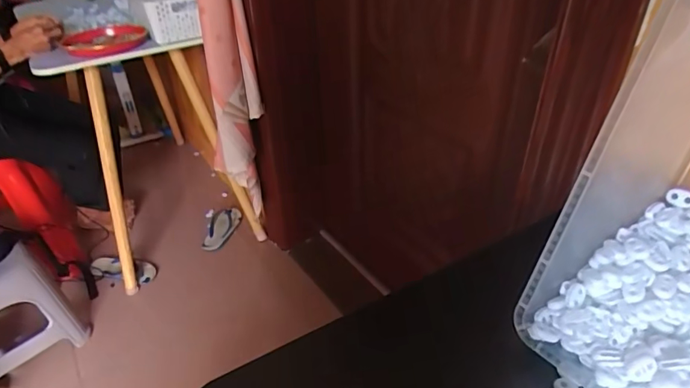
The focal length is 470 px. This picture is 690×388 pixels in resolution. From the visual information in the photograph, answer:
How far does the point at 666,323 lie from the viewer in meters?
0.365

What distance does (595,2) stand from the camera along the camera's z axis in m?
0.473

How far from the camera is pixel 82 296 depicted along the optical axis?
4.796 feet

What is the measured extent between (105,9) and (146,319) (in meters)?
1.005

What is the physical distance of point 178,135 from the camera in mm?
2215

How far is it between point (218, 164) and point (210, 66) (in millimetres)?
337

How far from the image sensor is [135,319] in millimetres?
1448

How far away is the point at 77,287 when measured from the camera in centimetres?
146.4

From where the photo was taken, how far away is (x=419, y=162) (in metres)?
1.299

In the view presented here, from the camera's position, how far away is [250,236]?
1.691 meters

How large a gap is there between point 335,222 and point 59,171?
856mm

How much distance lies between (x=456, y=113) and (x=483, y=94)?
0.107m

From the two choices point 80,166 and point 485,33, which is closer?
point 485,33

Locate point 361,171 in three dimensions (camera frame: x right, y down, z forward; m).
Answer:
(0.049, -0.069, 1.452)

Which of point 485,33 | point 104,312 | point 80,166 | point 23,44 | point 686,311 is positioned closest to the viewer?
point 686,311

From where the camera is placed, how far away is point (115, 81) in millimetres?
2029

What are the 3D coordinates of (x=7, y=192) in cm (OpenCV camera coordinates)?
(-95.8, -0.4, 130.3)

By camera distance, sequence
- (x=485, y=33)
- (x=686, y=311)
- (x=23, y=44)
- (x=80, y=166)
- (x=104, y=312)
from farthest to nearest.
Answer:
1. (x=104, y=312)
2. (x=80, y=166)
3. (x=23, y=44)
4. (x=485, y=33)
5. (x=686, y=311)

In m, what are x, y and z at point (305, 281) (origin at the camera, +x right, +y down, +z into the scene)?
(-0.132, 0.289, 1.543)

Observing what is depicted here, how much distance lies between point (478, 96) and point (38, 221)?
131.2 cm

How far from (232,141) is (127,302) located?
646 mm

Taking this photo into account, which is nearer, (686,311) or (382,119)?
(686,311)

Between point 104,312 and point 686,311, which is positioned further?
point 104,312
